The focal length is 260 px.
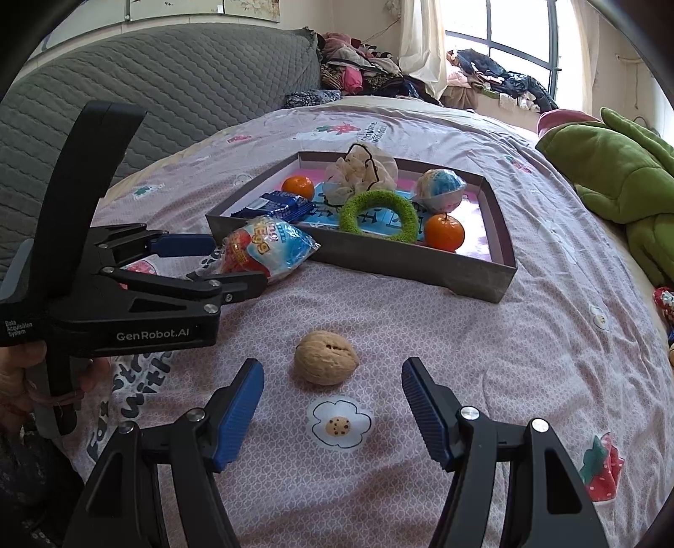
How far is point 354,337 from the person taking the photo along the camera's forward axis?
164 mm

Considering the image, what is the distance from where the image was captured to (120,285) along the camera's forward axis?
0.089m

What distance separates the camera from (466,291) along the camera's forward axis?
0.193 meters

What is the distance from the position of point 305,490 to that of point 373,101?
1539 mm

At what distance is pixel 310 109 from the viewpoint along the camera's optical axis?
2.697ft

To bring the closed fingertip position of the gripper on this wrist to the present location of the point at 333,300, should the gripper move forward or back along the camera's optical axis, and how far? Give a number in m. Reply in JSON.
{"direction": "forward", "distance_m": 0.057}

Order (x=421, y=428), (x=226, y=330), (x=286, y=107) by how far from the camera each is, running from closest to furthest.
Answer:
(x=421, y=428), (x=226, y=330), (x=286, y=107)

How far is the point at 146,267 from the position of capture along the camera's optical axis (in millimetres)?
231

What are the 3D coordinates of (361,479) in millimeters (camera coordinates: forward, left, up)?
(109, -14, -95)

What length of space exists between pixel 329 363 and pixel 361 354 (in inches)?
1.27

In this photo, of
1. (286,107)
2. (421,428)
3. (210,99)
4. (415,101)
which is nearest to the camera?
(421,428)

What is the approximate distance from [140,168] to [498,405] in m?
0.928

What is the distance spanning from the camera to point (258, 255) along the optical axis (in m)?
0.175

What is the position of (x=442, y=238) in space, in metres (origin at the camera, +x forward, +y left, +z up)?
(0.209, -0.094, 0.050)

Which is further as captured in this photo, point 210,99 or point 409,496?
point 210,99

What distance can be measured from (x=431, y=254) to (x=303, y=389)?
0.430 feet

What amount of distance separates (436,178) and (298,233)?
16.1 centimetres

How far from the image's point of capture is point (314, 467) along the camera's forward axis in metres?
0.116

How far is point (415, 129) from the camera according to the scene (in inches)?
22.27

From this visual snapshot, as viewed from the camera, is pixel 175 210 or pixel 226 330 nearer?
pixel 226 330

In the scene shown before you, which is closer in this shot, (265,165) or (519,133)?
(265,165)

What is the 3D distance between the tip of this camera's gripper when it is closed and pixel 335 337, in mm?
19

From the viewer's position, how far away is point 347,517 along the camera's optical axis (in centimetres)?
9.5

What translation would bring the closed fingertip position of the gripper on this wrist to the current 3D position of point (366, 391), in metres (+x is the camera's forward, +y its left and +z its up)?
(0.011, -0.017, -0.019)

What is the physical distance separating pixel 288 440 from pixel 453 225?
0.209m

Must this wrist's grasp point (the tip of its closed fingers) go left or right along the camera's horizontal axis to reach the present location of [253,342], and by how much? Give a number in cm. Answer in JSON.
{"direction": "left", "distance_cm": 5.6}

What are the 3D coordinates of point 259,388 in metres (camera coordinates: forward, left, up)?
(0.112, 0.035, -0.044)
